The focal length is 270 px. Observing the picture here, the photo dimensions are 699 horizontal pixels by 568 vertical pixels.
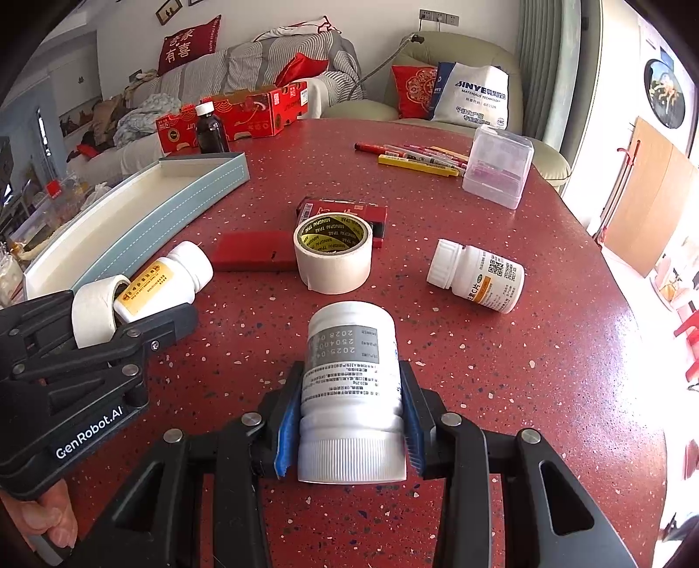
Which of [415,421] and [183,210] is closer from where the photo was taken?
[415,421]

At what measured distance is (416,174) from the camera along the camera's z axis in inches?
11.58

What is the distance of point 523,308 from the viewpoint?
0.160 m

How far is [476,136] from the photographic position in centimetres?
22.5

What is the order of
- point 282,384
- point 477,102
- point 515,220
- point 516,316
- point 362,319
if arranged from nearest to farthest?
point 362,319
point 282,384
point 516,316
point 515,220
point 477,102

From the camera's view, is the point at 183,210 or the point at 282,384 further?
the point at 183,210

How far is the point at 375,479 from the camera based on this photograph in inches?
2.69

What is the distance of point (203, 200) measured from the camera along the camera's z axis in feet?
0.748

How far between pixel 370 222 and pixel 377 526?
0.613 feet

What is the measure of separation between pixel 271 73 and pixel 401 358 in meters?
1.826

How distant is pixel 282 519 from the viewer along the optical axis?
8.3cm

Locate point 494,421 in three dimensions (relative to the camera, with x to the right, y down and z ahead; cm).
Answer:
(7.2, 6.1, 11.2)

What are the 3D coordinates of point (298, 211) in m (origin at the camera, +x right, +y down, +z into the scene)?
(-0.046, -0.074, 0.216)

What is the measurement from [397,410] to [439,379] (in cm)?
5.2

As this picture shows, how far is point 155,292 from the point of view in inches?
4.42

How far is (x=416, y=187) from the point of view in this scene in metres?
0.269

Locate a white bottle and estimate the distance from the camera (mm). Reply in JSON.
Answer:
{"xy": [352, 372], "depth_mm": 89}

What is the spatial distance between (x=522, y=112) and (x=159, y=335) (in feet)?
5.490
